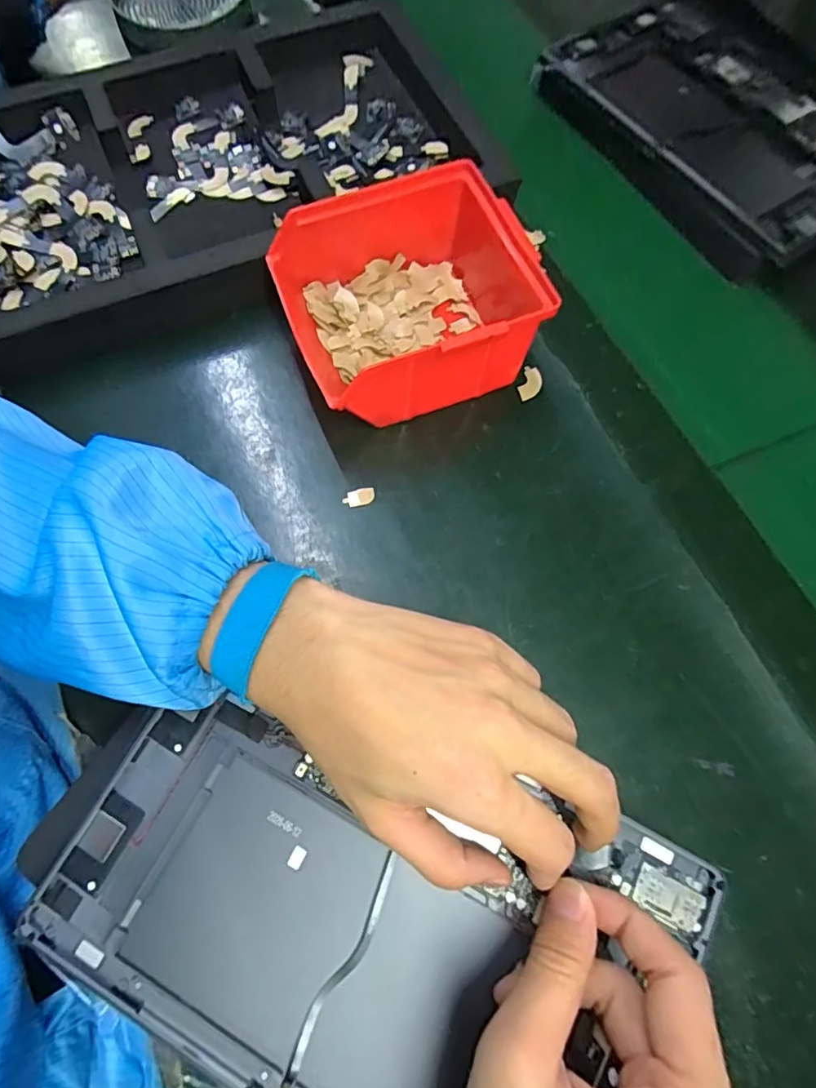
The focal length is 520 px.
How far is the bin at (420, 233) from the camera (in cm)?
31.3
